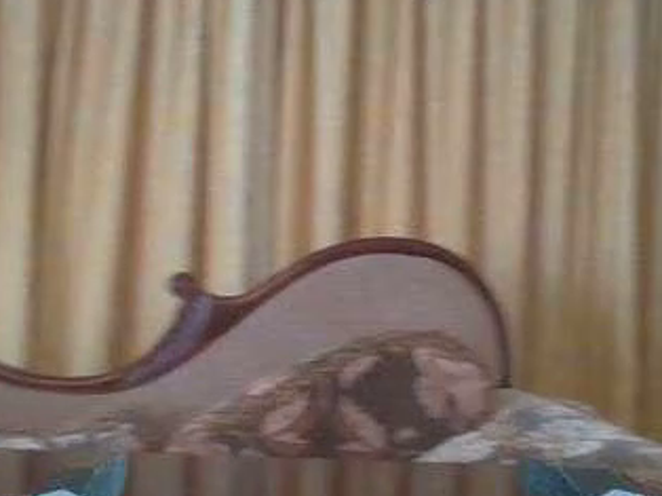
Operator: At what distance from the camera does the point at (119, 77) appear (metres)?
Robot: Roughly 2.51 meters.
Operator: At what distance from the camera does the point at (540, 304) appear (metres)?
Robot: Roughly 2.68 meters.
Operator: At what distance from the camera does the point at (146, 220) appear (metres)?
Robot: Roughly 2.52 meters.
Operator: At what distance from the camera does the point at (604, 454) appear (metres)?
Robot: Roughly 1.36 meters.
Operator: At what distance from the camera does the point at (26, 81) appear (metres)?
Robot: Roughly 2.46 meters.
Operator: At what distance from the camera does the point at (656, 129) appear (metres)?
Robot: Roughly 2.76 meters.
